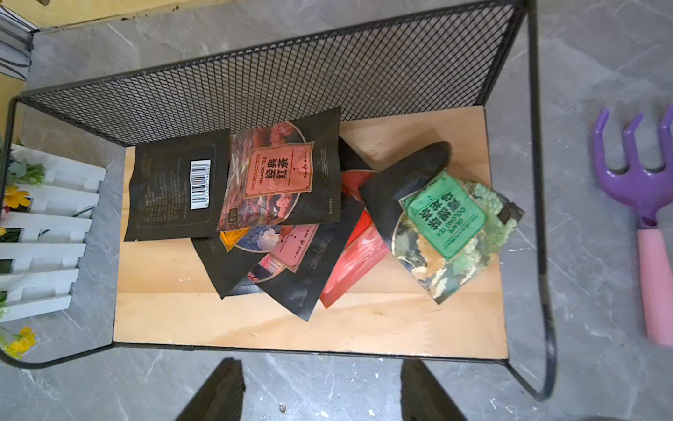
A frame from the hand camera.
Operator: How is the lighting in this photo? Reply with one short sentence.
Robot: The scene is brightly and fairly evenly lit.
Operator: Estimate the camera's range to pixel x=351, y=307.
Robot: roughly 21.9 centimeters
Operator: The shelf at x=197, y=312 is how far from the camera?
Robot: roughly 23.8 centimeters
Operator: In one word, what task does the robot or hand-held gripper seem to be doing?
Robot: Picking
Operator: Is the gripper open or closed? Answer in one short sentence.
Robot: The gripper is open.
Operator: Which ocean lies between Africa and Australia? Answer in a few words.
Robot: The Indian Ocean
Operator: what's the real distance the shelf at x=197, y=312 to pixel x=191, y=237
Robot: roughly 5.5 centimeters
